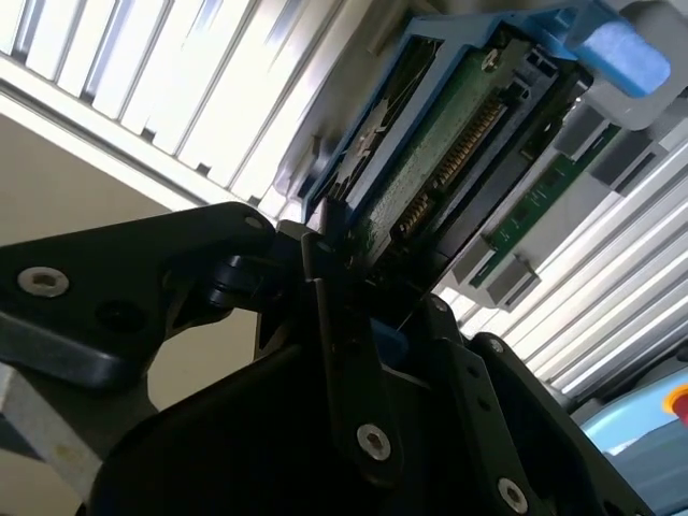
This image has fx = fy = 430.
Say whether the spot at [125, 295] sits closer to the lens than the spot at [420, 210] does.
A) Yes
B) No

A) Yes

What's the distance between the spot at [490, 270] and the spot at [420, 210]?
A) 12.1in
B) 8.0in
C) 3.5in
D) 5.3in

B) 8.0in

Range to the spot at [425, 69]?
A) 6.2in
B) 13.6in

A) 6.2in

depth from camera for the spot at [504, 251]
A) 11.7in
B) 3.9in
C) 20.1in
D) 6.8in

A) 11.7in

